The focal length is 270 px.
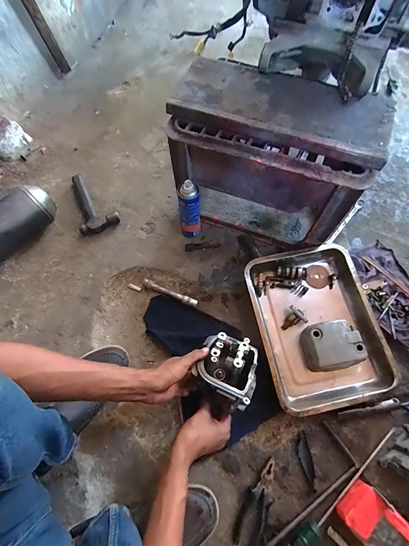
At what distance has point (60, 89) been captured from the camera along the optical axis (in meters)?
0.93

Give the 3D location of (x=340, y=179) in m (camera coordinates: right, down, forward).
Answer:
(0.246, -0.169, 0.487)

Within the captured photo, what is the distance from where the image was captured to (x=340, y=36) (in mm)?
516

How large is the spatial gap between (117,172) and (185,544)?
0.91 meters

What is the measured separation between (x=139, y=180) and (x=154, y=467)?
29.38 inches

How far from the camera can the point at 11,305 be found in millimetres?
651

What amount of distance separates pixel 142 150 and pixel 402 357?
3.030 feet

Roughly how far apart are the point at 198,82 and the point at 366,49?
12.73 inches

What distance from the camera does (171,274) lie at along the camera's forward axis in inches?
27.56

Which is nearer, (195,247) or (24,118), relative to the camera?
(195,247)

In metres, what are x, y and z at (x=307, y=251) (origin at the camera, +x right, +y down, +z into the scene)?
(0.259, -0.053, 0.672)

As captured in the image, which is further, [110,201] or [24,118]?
[24,118]

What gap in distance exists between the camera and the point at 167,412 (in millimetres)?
592

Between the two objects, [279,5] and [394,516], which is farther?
[279,5]

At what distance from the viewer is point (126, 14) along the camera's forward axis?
3.607ft

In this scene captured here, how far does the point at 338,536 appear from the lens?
1.616 ft

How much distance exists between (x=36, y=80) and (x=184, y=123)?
0.70 meters

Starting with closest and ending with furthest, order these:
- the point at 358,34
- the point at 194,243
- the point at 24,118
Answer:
the point at 358,34 → the point at 194,243 → the point at 24,118

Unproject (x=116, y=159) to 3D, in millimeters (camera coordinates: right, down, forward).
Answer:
(-282, -363, 857)

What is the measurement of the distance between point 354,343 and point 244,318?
0.24m

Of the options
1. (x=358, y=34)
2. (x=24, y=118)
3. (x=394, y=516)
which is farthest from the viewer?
(x=24, y=118)

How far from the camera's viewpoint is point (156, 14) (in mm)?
1126

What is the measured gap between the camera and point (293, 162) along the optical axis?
0.50 meters
